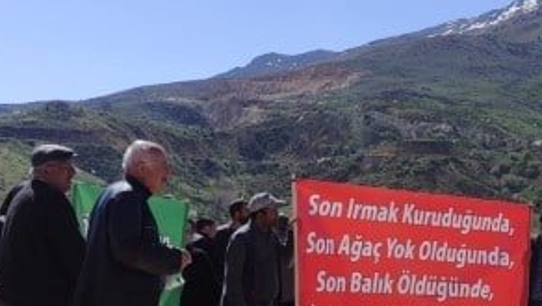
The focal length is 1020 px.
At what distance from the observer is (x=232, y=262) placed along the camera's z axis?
29.3 ft

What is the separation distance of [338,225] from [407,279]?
883 millimetres

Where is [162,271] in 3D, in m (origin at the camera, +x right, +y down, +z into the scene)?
(-0.63, 0.70, 6.14)

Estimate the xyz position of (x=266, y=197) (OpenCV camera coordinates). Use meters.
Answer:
(-0.04, 0.40, 9.26)

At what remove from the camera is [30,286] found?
22.3 ft

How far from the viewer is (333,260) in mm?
9030

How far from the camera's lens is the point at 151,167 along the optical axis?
6.32m

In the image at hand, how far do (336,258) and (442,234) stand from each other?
3.80ft

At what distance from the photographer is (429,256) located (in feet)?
31.0

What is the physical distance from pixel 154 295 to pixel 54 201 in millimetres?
1039

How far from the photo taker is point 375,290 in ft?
30.2

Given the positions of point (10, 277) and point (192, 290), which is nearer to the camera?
point (10, 277)

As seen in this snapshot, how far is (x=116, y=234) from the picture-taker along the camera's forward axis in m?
6.12

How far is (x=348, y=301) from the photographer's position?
9.07 metres

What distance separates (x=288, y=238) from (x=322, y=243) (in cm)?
222

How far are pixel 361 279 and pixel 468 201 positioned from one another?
139 centimetres

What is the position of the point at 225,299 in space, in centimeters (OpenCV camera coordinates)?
(-39, 128, 897)

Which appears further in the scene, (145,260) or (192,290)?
(192,290)

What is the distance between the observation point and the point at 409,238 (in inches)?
369

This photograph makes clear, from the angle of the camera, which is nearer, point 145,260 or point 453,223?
point 145,260

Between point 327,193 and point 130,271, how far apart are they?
10.2 ft
